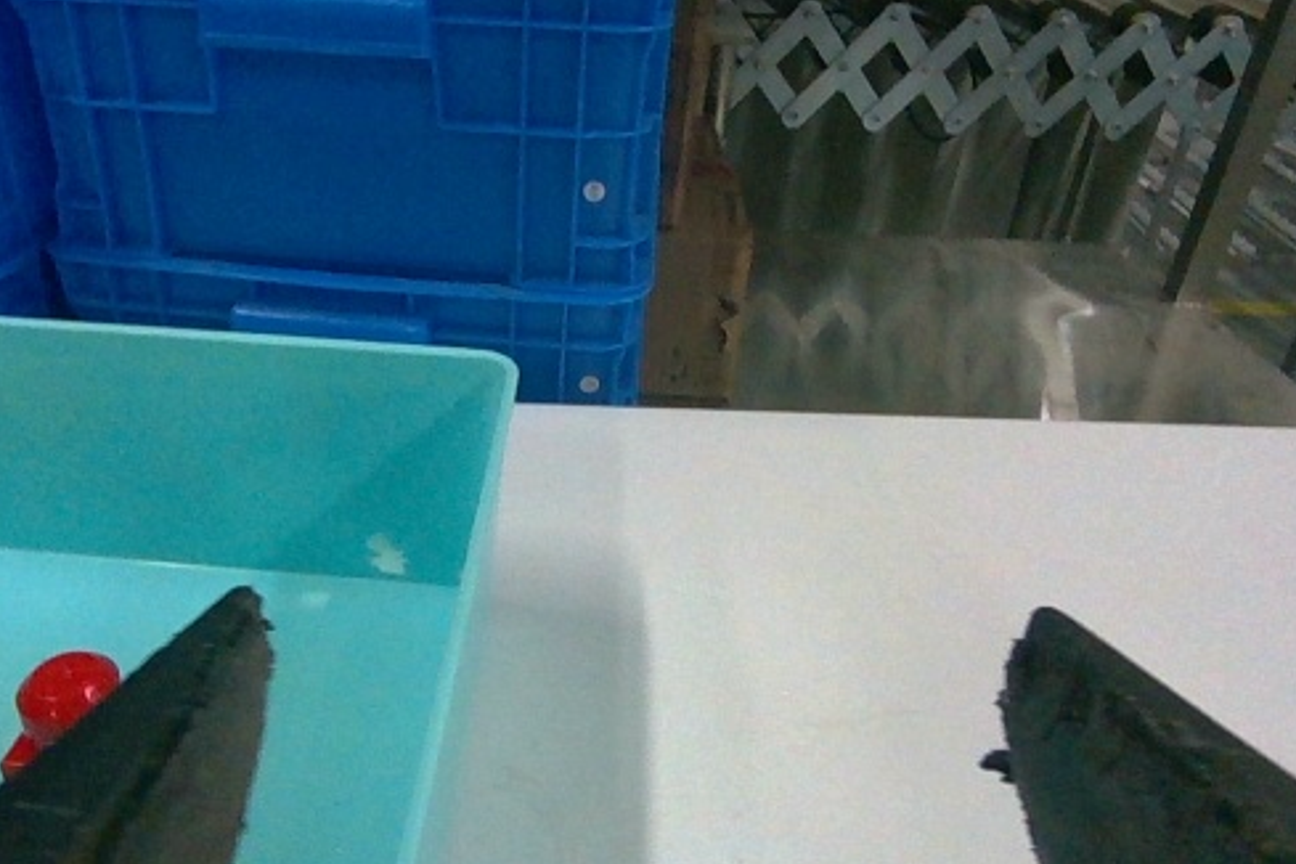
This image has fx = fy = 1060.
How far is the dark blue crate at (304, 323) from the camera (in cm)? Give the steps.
Real span ≈ 30.6 cm
Edge pixels: (71, 307), (639, 348)
Span in pixels = √((639 − 71)² + (348 − 307)²) = 569 px
Depth = focal length × real span ÷ span in pixels = 1060 × 30.6 ÷ 569 = 57.0 cm
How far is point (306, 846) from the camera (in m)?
0.305
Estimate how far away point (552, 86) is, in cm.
48.9
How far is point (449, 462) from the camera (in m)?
0.379
